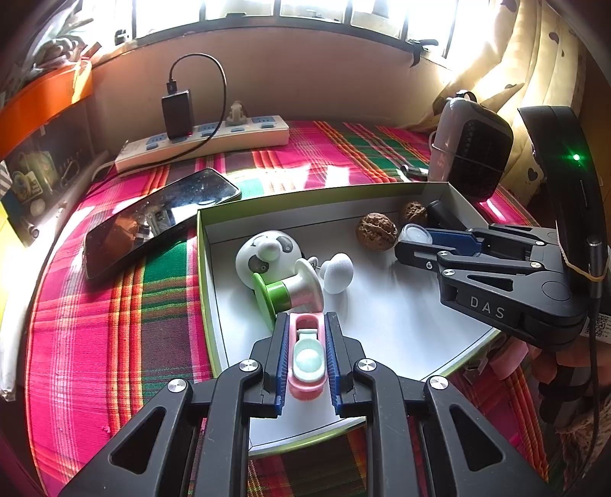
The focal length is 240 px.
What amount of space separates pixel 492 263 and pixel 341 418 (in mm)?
115

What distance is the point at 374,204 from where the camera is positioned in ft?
0.645

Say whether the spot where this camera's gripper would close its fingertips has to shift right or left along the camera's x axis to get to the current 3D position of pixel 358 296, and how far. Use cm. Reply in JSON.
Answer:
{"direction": "right", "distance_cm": 3.5}

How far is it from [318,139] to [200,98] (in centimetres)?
24.5

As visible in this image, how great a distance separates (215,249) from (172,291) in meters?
0.044

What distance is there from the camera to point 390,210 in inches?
8.22

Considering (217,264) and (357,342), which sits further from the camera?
(217,264)

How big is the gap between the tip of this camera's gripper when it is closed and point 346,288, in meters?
0.036

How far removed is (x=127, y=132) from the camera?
0.320 meters

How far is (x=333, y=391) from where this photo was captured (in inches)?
2.91

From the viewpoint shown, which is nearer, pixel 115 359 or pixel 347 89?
pixel 115 359

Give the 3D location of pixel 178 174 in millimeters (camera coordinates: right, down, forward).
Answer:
(-154, -104, 243)

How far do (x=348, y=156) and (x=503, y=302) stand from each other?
0.275 m

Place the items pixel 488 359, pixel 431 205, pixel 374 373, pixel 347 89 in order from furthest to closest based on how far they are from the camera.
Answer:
pixel 347 89 > pixel 431 205 > pixel 488 359 > pixel 374 373

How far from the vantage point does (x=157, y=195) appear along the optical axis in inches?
7.59

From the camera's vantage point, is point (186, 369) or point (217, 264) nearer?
point (186, 369)

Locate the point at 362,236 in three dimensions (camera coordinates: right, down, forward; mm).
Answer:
(42, -17, 169)

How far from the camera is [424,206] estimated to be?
8.74 inches

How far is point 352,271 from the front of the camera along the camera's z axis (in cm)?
14.4

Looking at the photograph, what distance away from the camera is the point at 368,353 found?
0.423ft

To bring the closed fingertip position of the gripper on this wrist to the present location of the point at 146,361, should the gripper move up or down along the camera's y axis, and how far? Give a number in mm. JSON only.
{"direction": "down", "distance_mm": 27}

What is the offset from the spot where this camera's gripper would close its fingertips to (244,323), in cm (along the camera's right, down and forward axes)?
(-3.6, 0.3, 0.3)

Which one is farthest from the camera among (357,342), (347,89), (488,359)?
(347,89)

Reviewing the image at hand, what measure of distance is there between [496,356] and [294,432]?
0.148 meters

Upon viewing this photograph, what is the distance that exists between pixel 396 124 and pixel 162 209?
518 mm

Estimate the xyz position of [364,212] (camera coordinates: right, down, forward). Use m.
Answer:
(0.052, -0.042, 0.199)

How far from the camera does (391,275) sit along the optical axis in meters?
0.167
